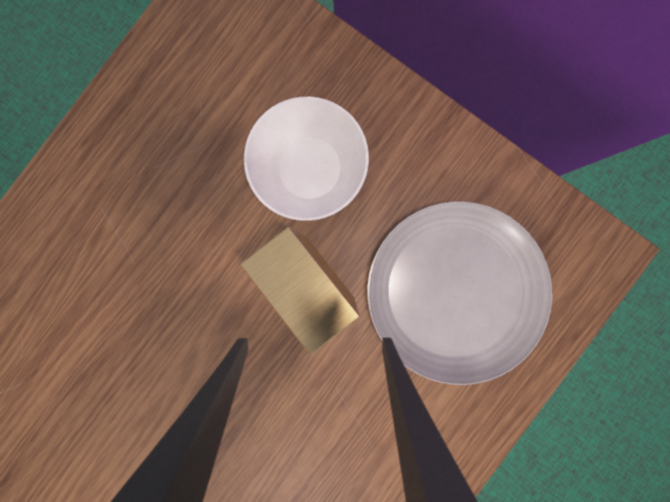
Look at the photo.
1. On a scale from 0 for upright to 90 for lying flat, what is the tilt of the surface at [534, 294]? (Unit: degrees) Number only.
57
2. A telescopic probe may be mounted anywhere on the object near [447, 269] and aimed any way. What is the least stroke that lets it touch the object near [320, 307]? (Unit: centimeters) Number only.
1.4
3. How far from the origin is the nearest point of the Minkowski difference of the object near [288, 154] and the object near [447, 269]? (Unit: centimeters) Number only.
5.7
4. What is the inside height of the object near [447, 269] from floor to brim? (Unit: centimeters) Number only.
1.8
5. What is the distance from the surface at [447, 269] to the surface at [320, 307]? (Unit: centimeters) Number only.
19.3
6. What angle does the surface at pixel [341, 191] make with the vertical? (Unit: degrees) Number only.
37
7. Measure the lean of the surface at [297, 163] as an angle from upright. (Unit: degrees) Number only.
90
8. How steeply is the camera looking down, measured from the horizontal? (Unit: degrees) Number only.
88
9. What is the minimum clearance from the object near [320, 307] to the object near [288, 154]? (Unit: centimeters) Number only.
1.5
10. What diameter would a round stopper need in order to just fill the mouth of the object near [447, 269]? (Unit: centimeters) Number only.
19.7
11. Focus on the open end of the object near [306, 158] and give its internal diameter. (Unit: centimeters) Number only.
12.6
